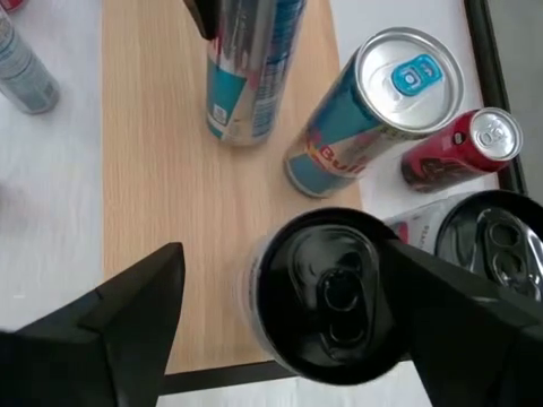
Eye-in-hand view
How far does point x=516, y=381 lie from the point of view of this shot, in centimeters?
6 cm
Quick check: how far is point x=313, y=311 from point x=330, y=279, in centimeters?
1 cm
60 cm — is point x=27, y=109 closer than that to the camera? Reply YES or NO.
YES
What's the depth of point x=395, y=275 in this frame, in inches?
4 in
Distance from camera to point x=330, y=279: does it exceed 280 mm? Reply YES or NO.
NO
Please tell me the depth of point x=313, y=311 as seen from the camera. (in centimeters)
12 cm
